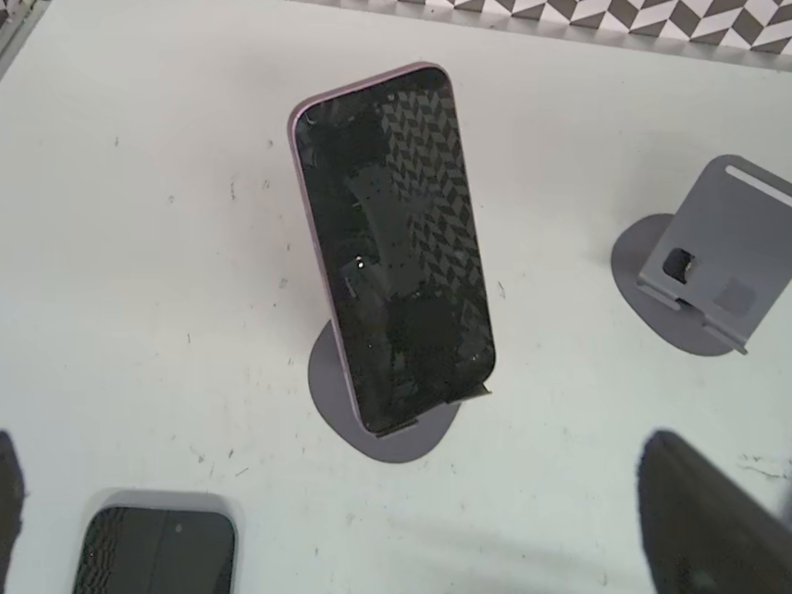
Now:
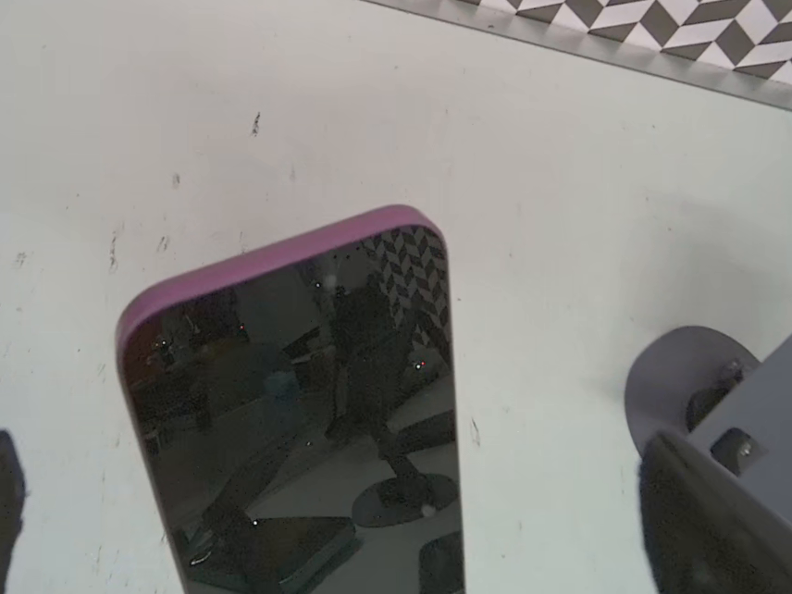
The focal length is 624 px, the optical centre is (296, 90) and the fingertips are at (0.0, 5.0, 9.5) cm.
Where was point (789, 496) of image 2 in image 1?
[715, 286]
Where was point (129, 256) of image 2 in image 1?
[244, 194]
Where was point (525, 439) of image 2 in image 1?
[538, 292]
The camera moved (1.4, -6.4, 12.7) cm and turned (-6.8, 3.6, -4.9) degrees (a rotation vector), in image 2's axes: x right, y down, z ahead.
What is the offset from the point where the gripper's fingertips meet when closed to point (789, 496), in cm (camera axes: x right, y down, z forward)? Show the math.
Same point in image 1: (715, 286)
Lens distortion: small
With the camera's turn undone = (715, 286) rotated by (6.8, -3.6, 4.9) degrees = (635, 232)
Shift in y = 232 − 496 = -264 px
Pixels from centre = 232 − 90 = 142 px
Depth = (focal length × move down − pixels from centre × move ahead) ÷ shift = (624 × (-6.4) − 142 × 12.7) ÷ (-264) = (-3993.6 − 1803.4) ÷ (-264) = -5797 ÷ (-264) = 22.0 cm
Right of the camera ≈ 17.4 cm
Down from the camera ≈ 13.5 cm
From the fingertips = (right, down, depth) − fingertips = (17.4, 13.5, 22.0) − (0.0, 5.0, 9.5) = (17.4, 8.5, 12.5) cm
Between the fingers? no
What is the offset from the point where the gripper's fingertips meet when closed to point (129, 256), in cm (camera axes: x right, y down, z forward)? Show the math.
Same point in image 1: (244, 194)
Lens distortion: small
With the camera's turn undone = (244, 194) rotated by (6.8, -3.6, 4.9) degrees = (200, 113)
Shift in y = 113 − 256 = -143 px
Pixels from centre = 113 − 90 = 23 px
Depth = (focal length × move down − pixels from centre × move ahead) ÷ shift = (624 × (-6.4) − 23 × 12.7) ÷ (-143) = (-3993.6 − 292.1) ÷ (-143) = -4285.7 ÷ (-143) = 30.0 cm
Right of the camera ≈ -8.0 cm
Down from the camera ≈ 7.5 cm
From the fingertips = (right, down, depth) − fingertips = (-8.0, 7.5, 30.0) − (0.0, 5.0, 9.5) = (-8.0, 2.5, 20.5) cm
Between the fingers? no
